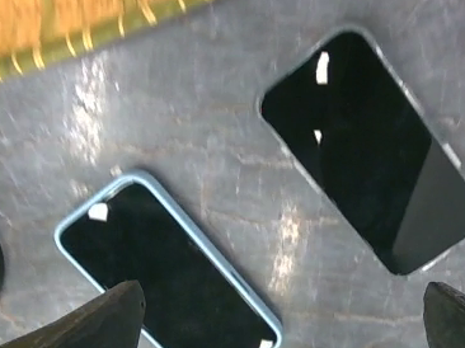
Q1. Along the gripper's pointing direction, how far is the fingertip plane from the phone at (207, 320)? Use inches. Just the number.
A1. 3

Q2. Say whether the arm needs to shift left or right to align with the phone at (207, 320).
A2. left

